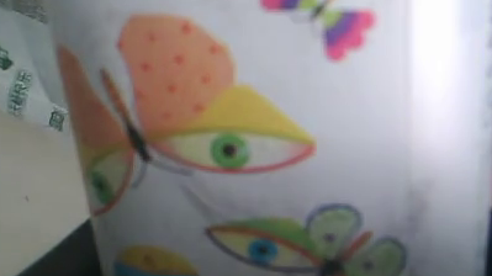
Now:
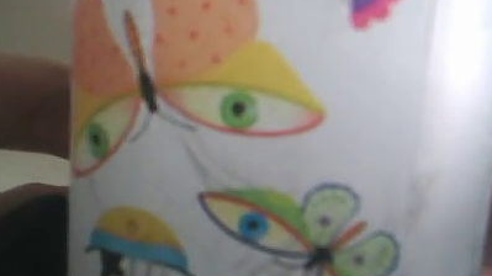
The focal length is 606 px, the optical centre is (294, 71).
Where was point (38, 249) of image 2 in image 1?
on the gripper
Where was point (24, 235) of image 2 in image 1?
on the gripper
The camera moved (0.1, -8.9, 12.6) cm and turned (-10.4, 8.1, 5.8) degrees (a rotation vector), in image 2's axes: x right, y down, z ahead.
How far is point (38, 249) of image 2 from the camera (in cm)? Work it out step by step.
Match in image 1: it moves with the camera, so can't triangulate
Depth by eye ≈ 10.4 cm
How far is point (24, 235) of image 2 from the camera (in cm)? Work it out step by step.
Match in image 1: it moves with the camera, so can't triangulate
Depth by eye ≈ 9.9 cm
